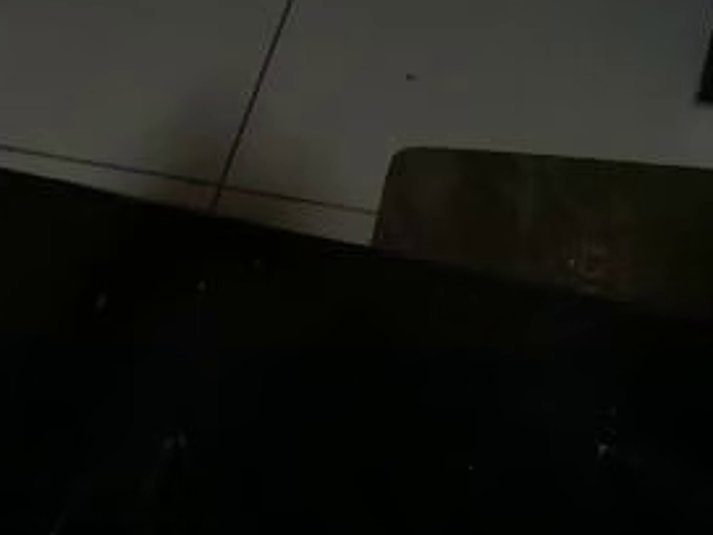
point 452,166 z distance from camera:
0.85 m
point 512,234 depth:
0.81 m
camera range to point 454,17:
0.91 m
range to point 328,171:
0.87 m
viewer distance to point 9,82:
0.96 m
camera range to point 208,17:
0.96 m
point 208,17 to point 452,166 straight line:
0.28 m
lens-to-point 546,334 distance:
0.77 m
